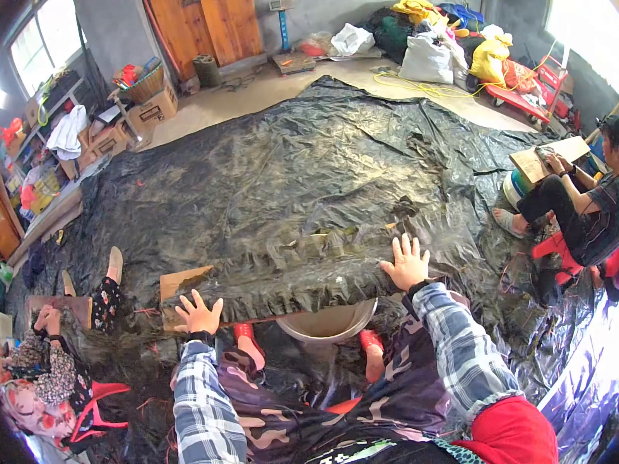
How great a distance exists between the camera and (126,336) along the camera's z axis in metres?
0.70

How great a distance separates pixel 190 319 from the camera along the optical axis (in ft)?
1.58

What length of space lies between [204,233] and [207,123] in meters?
0.99

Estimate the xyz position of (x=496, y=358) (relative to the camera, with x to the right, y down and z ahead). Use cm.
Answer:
(28.1, 19.3, 23.6)

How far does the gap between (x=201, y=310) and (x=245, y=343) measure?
0.34 m

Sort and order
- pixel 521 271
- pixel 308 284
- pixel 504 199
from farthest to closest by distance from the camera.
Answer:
pixel 504 199 → pixel 521 271 → pixel 308 284

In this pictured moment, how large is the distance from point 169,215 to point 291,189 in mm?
695

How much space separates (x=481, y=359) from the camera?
24.4 cm

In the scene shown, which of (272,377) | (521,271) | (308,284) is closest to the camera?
(308,284)

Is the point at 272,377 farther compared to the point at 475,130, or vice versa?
the point at 475,130

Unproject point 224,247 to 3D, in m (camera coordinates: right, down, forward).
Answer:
(-0.387, 0.070, 1.032)

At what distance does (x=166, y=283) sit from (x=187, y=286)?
0.07 m

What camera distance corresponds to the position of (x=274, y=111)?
152.2cm

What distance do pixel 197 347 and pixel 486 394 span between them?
48.6 centimetres

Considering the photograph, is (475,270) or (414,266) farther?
(475,270)

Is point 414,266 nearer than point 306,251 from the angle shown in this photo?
Yes

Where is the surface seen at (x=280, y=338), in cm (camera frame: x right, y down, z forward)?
(-11.4, 42.1, 86.6)

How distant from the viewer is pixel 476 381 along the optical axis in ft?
0.72

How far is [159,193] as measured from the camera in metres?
1.25

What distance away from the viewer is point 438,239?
1.932 ft

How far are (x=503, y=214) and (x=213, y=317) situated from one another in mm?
1389

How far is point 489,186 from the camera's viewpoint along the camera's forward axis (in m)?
1.13

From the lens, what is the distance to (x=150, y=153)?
1475 millimetres
